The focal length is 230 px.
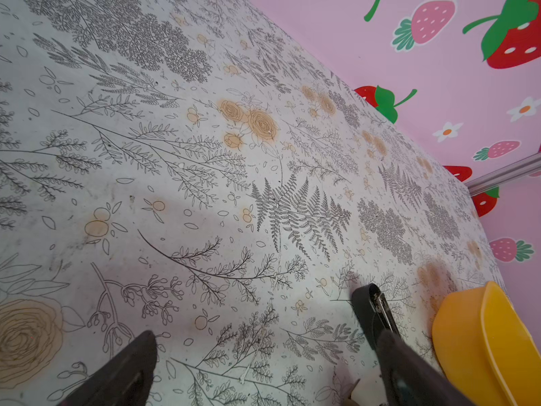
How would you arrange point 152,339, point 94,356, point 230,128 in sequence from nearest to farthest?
point 152,339, point 94,356, point 230,128

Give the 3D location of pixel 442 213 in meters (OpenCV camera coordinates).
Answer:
(0.393, 0.023, 0.519)

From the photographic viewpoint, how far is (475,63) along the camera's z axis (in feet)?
1.556

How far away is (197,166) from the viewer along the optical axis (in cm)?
21.4

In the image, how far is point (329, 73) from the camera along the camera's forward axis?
1.505 ft

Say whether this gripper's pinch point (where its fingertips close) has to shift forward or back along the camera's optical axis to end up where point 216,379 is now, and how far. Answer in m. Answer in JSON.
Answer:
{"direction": "forward", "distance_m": 0.064}

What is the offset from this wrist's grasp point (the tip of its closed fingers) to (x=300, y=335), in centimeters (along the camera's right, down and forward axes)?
(2.9, 6.0, 11.2)

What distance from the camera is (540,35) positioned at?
43.1 cm

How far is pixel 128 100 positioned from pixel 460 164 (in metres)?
0.858

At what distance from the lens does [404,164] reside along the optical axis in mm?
499

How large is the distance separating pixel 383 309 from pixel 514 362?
0.317 meters

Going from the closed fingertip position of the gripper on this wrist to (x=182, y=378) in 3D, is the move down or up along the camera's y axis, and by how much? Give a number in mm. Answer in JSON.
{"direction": "down", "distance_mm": 54}

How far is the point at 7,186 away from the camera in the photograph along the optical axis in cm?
13.6

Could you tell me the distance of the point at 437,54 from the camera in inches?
18.39

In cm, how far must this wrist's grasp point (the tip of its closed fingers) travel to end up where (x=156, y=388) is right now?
9.9

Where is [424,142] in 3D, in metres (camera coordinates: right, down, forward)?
(0.428, -0.155, 0.639)

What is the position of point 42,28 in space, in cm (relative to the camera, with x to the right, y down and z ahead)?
(-18.1, -13.0, 18.5)

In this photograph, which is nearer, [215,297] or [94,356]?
[94,356]

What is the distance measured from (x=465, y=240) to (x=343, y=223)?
1.415 feet

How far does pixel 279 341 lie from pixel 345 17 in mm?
505

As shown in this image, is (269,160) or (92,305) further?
(269,160)

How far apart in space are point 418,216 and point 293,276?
0.340 m

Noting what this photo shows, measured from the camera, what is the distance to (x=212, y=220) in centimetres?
20.1

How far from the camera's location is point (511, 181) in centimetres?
69.2

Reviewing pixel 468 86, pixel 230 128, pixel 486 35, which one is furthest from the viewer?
pixel 468 86

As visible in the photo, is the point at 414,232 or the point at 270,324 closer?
the point at 270,324

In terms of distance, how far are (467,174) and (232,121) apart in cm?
81.3
